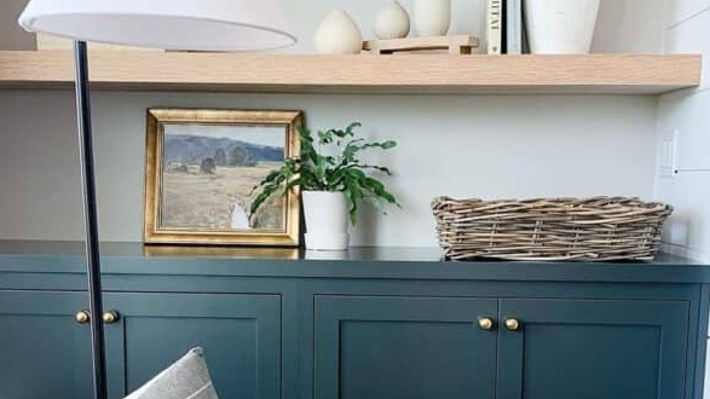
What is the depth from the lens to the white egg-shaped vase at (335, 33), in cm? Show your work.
Opposite edges: (313, 36), (362, 36)
Physical size across the line of sight ≈ 11.9 cm
Apparent size = 362 - 313 = 49 px
Focal length ≈ 930 px
Distance = focal length × physical size / apparent size = 930 × 11.9 / 49 = 225.9 cm
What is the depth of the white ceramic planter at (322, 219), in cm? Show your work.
Opposite edges: (325, 190), (325, 255)
Physical size across the line of sight ≈ 16.2 cm
Apparent size = 255 - 190 = 65 px
Distance = focal length × physical size / apparent size = 930 × 16.2 / 65 = 231.8 cm
